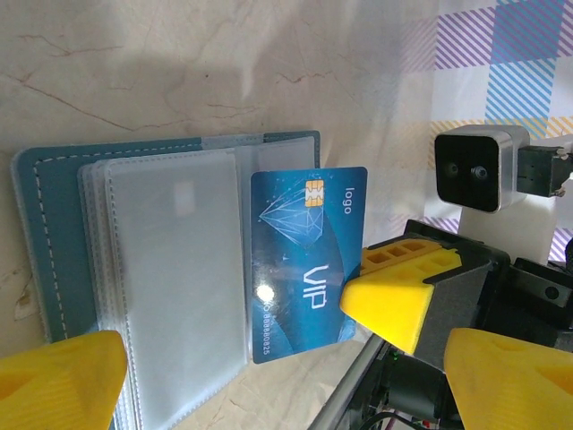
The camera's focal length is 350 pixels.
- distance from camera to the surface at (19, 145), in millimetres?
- 83 millimetres.
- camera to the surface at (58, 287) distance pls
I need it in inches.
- 3.5 inches.
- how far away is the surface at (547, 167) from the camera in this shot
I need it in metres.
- 0.164 metres.
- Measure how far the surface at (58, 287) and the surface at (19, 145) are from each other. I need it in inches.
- 1.4 inches.
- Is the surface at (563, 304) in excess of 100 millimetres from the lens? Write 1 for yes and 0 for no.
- 1
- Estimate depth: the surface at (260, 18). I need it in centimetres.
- 15.7 centimetres.
